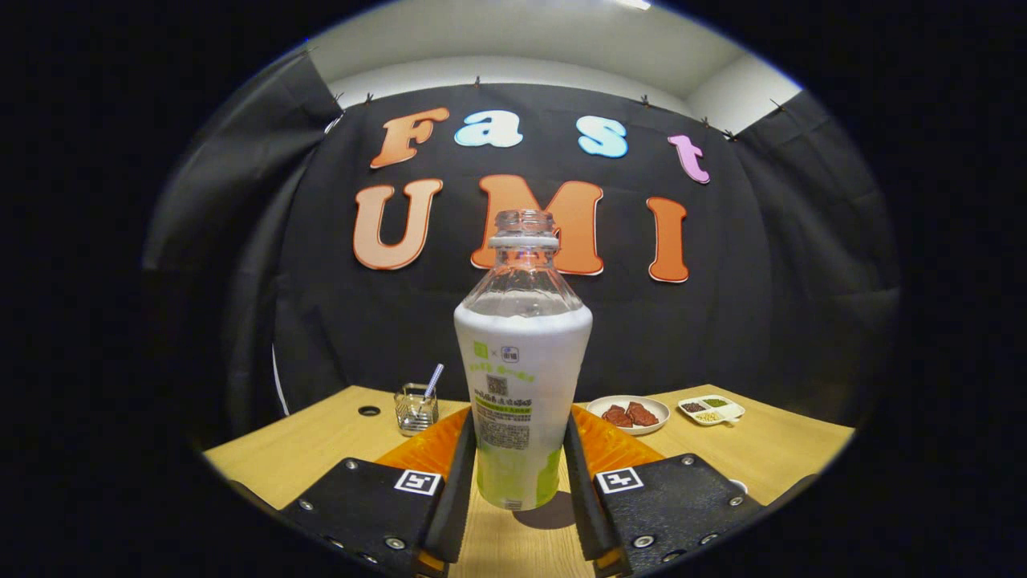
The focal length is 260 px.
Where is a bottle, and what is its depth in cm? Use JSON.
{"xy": [521, 385], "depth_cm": 9.6}
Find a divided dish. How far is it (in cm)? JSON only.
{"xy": [712, 409], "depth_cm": 46.2}
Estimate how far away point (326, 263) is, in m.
0.63
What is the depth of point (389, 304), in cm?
63.7
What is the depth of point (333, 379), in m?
0.62
